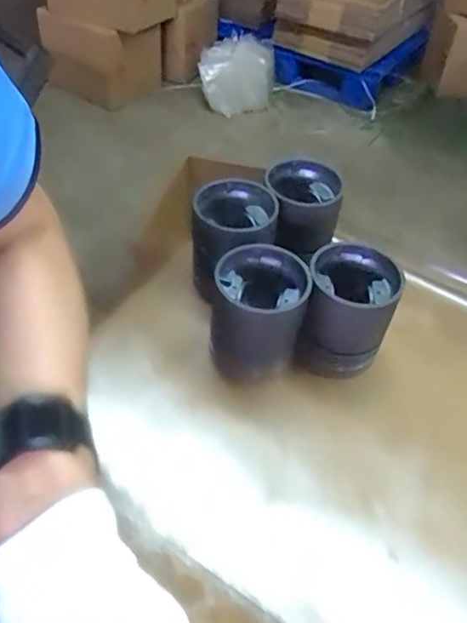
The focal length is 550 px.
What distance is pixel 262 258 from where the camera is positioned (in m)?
0.55

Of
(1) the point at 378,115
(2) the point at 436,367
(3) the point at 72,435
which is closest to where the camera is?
(3) the point at 72,435

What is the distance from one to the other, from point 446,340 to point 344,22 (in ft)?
7.81

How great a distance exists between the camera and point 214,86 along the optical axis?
2.66m

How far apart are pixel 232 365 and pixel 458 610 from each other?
289 mm

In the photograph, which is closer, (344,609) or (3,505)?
(3,505)

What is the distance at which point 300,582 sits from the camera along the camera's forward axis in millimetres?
449

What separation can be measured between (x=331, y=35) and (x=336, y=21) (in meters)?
0.06

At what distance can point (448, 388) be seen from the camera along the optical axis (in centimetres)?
60.7

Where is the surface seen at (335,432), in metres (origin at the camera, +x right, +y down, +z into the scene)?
(0.100, 0.119, 0.544)

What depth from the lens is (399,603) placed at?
436 millimetres

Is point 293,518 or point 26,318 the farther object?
point 293,518

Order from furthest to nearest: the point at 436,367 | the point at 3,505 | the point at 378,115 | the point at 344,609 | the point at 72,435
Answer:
the point at 378,115 → the point at 436,367 → the point at 344,609 → the point at 72,435 → the point at 3,505

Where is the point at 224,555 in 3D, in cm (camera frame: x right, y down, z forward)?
(-0.8, 20.6, 46.6)

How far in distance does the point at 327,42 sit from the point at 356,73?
201 mm

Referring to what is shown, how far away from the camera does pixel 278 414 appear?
1.806 ft

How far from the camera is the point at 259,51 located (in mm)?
2702

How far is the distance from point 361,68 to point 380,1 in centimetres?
28.7

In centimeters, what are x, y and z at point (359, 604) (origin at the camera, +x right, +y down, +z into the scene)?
(9.9, 23.1, 43.6)

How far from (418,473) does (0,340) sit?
1.288ft

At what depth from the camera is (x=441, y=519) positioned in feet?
1.61

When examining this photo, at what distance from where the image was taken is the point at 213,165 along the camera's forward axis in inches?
74.25

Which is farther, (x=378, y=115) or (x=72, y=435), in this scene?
(x=378, y=115)
